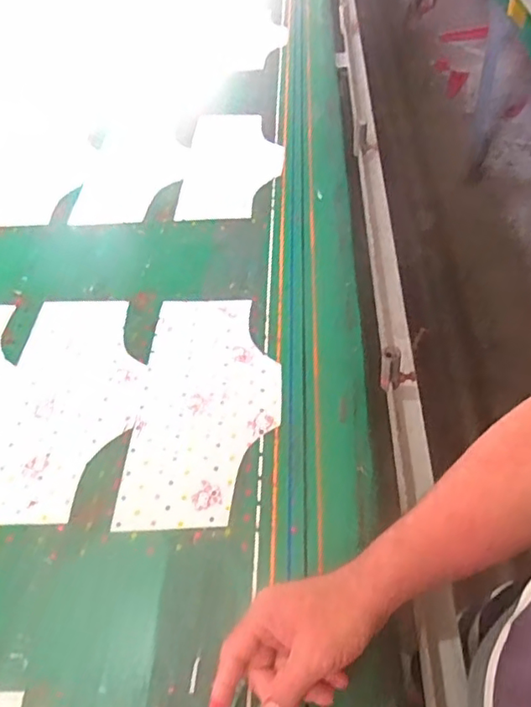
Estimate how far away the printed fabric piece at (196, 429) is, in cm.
68.0
